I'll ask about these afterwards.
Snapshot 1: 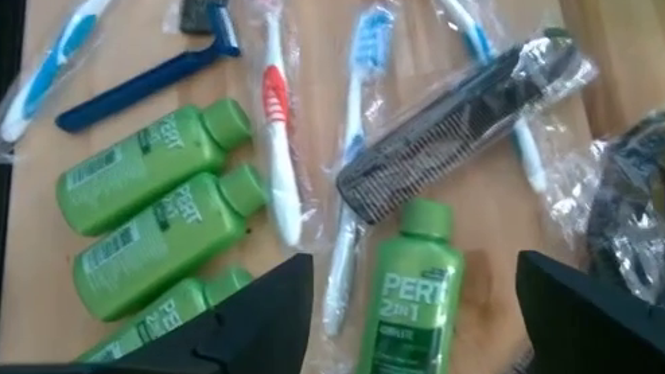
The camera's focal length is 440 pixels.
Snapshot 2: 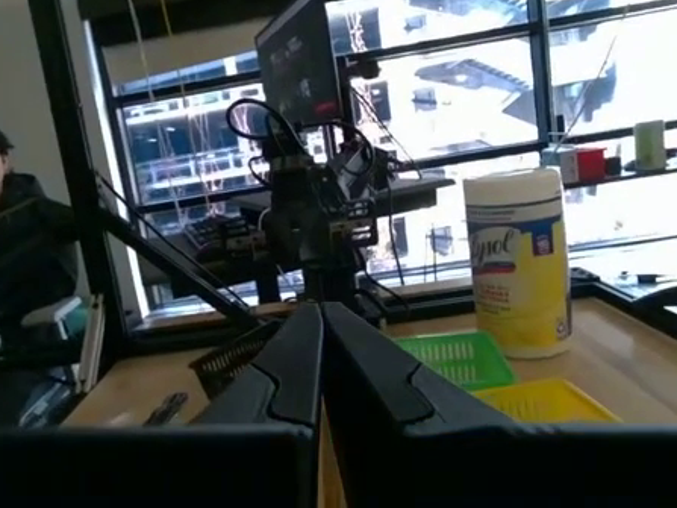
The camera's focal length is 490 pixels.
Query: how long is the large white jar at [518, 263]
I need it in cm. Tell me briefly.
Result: Best guess, 21 centimetres.
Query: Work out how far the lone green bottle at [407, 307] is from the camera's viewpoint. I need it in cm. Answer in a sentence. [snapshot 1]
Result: Its depth is about 17 centimetres.
